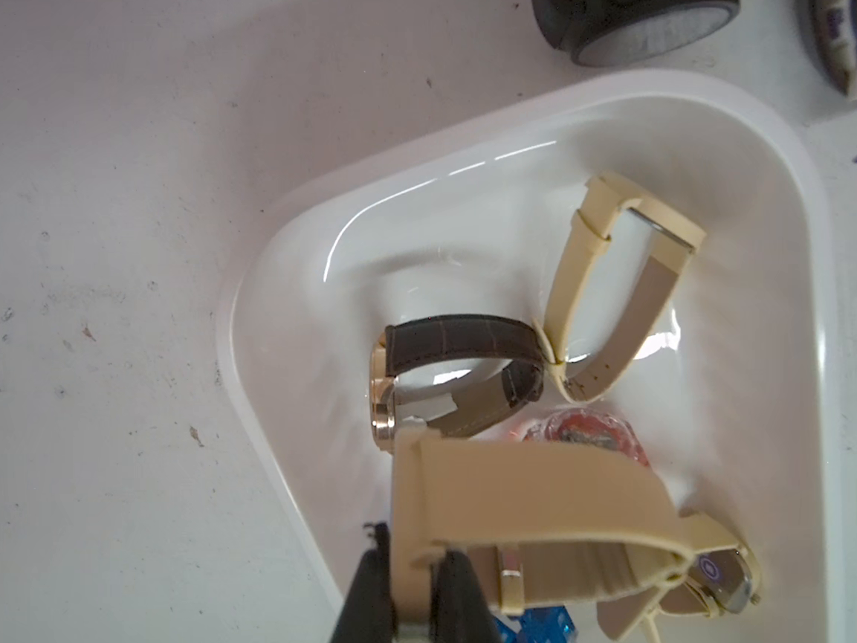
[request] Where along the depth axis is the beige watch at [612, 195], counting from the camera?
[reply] Approx. 0.155 m.
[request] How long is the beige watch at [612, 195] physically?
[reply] Approx. 0.068 m.
